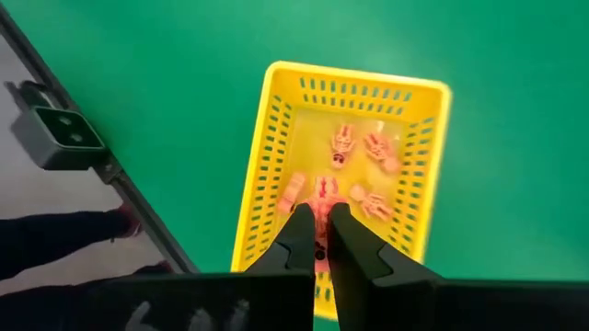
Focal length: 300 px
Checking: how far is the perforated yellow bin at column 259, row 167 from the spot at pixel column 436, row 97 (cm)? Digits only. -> 11.5
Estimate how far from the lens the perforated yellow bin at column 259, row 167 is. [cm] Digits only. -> 19.5
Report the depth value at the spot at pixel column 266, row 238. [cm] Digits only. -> 22.3
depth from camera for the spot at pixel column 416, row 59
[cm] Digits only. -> 22.7
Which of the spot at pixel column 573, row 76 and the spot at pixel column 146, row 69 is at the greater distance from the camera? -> spot at pixel column 146, row 69
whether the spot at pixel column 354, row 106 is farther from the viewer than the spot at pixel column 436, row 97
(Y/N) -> Y.
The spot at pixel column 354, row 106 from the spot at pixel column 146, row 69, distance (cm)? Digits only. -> 19.3
